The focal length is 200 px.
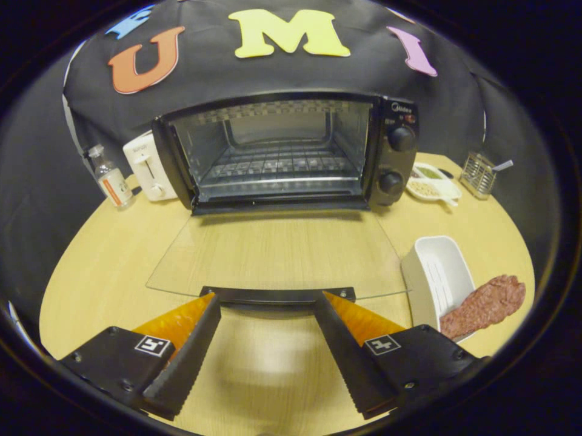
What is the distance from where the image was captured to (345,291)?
0.579 feet

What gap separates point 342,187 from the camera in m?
0.295

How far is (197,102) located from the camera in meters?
0.447

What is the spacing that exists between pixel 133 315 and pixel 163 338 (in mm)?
174

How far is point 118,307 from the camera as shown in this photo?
0.156 meters

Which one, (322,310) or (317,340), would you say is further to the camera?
(317,340)

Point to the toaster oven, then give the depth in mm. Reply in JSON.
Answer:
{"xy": [285, 151], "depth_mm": 417}

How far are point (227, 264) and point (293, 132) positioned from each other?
1.236 feet

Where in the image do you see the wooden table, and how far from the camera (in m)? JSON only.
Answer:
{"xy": [107, 267], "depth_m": 0.207}

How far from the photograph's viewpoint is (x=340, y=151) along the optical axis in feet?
1.242

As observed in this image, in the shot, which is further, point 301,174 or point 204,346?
point 301,174

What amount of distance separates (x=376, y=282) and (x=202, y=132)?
37.1 cm

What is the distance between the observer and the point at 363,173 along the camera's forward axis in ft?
0.869

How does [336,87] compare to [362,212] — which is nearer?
[362,212]

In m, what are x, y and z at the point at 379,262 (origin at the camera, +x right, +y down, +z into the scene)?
(0.116, 0.065, 0.228)

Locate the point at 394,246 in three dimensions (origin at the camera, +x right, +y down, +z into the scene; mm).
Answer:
(148, 46, 247)

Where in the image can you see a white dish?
(436, 275)

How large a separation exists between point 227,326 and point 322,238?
17.7 cm

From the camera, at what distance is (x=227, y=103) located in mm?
177

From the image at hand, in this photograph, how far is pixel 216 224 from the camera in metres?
0.296
